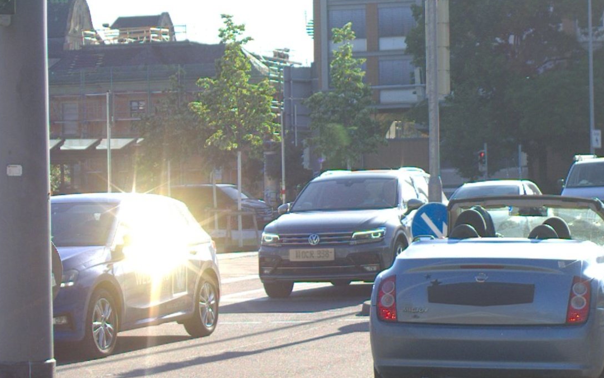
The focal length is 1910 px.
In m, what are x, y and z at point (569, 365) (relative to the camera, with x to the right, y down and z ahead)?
(1.70, 1.11, 12.17)

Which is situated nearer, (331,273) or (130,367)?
(130,367)

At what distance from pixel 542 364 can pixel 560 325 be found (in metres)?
0.28

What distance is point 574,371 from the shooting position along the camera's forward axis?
39.9 feet

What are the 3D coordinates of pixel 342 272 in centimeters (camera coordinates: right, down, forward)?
(52, 107, 2469)

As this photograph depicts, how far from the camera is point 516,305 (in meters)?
12.4

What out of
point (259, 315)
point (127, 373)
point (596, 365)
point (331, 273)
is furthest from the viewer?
point (331, 273)

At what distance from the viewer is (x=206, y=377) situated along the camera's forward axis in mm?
14748

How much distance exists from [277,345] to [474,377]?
5.47 meters

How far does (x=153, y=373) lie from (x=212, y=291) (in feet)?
12.2

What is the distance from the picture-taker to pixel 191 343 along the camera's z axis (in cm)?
1835

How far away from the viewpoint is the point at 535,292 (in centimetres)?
1215

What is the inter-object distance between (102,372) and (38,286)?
4033 millimetres

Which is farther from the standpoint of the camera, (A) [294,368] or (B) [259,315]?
(B) [259,315]

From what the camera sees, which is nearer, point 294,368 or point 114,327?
point 294,368

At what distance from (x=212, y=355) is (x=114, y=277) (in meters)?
1.10

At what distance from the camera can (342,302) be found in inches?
953

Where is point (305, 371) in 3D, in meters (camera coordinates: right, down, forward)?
(0.03, 1.45, 15.31)

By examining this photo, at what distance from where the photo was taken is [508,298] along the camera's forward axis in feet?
40.2

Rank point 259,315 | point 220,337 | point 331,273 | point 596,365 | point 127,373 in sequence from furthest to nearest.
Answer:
1. point 331,273
2. point 259,315
3. point 220,337
4. point 127,373
5. point 596,365

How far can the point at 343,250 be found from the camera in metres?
24.7

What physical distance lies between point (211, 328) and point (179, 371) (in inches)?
177

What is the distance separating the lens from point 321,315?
21577 millimetres
